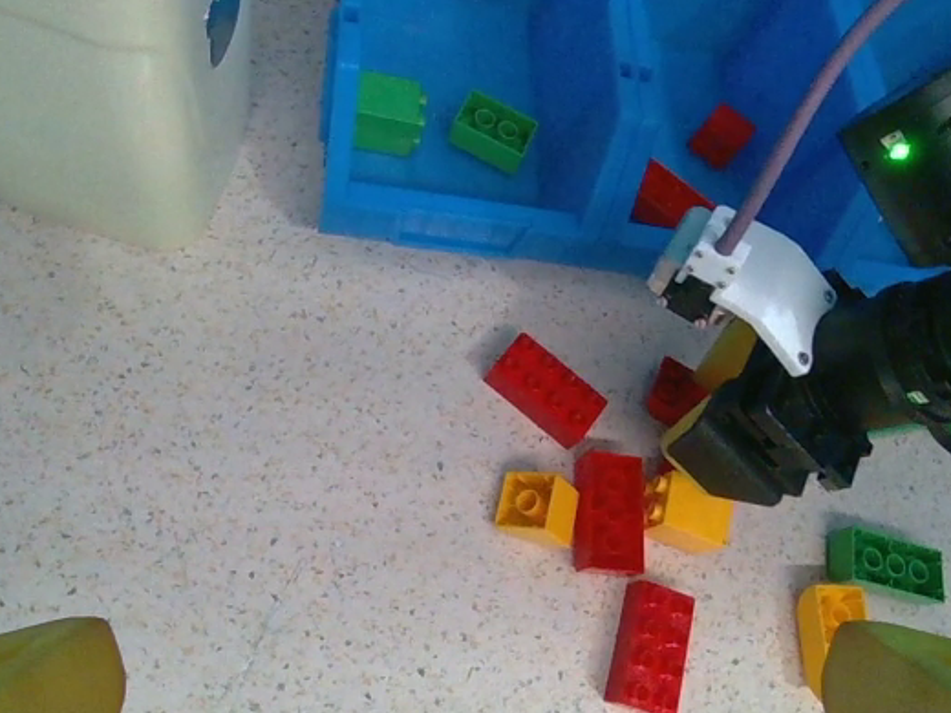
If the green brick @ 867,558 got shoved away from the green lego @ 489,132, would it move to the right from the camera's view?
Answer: yes
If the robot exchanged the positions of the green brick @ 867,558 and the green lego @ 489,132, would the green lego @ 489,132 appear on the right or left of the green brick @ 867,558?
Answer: right
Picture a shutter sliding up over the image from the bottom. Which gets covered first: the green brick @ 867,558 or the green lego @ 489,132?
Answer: the green brick
